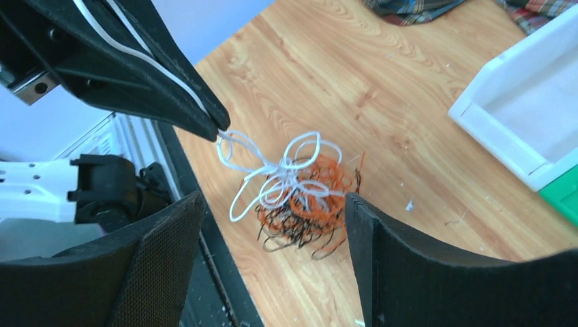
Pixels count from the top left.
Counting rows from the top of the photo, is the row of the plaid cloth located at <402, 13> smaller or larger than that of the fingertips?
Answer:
Smaller.
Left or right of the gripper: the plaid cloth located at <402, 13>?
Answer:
Right.
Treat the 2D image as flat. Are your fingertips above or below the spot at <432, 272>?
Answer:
Above.
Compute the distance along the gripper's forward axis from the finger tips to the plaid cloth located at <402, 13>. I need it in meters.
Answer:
0.381 meters.
